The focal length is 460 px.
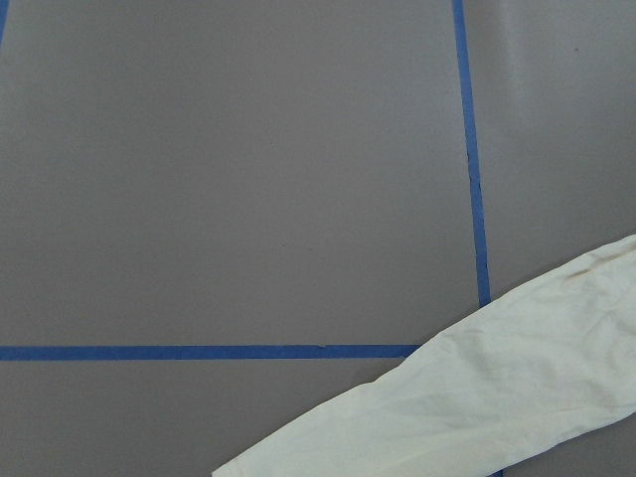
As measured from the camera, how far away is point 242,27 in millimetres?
405

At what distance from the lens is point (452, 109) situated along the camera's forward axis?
41.4 centimetres

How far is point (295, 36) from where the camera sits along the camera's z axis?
0.41 meters

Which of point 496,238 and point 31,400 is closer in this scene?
point 31,400

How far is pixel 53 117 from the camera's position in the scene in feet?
1.19

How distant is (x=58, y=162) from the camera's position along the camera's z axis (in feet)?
1.17

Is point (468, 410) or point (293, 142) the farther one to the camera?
point (293, 142)

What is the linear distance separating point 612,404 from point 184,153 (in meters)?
0.40

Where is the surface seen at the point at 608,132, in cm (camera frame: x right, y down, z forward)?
(27.2, -10.2, 43.1)

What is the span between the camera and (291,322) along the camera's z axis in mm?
352

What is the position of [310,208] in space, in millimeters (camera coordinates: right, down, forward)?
(-6, -27, 375)

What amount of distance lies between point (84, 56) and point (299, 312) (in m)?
0.27

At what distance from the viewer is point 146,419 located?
323 millimetres

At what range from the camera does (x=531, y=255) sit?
1.285ft

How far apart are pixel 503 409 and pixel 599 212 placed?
0.647 ft

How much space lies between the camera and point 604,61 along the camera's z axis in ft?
1.48

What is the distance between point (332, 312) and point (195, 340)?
0.342 ft

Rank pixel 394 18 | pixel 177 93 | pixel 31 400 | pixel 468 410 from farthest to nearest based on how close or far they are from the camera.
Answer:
pixel 394 18 > pixel 177 93 > pixel 468 410 > pixel 31 400

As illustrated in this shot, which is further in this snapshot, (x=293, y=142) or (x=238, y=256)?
(x=293, y=142)

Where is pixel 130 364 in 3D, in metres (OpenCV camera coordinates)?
(-0.134, 0.088, 0.330)

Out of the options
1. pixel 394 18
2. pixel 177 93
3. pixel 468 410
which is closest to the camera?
pixel 468 410

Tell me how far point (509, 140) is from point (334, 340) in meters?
0.24

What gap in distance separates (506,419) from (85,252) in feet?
1.12
